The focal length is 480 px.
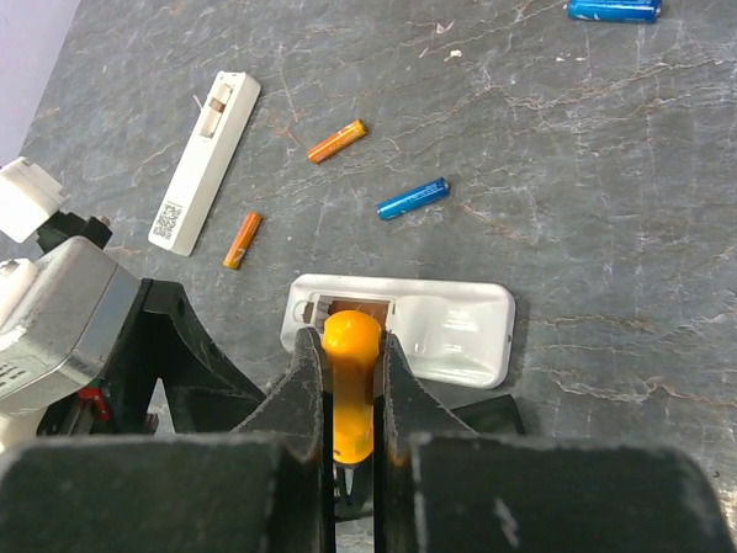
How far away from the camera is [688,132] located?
0.215m

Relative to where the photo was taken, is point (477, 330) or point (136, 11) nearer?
point (477, 330)

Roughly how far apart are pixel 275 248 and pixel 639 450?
30.6 cm

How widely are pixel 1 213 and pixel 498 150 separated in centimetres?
22.1

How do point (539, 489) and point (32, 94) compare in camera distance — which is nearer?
point (539, 489)

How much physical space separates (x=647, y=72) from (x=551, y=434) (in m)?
0.177

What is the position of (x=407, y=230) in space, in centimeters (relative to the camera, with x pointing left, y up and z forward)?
(-2.2, 2.6, 27.7)

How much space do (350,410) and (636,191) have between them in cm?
17.1

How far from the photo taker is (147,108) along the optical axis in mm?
472

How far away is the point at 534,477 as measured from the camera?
3.3cm

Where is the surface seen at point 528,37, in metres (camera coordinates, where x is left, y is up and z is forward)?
(-0.089, 0.134, 0.271)

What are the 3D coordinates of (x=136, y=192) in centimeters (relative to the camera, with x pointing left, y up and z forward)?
(21.5, 7.8, 44.2)

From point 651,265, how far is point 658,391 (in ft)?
0.175

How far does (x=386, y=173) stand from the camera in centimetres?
29.7

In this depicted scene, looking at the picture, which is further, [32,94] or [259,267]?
[32,94]

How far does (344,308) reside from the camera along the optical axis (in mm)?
274

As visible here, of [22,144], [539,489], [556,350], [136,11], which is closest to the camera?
[539,489]

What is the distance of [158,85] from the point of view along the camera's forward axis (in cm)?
47.3

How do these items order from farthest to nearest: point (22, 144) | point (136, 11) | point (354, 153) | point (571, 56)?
point (22, 144) → point (136, 11) → point (354, 153) → point (571, 56)

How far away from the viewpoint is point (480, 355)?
21.8 cm

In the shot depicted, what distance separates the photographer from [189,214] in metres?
0.360

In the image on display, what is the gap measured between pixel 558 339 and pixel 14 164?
217 millimetres

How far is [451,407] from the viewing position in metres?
0.236
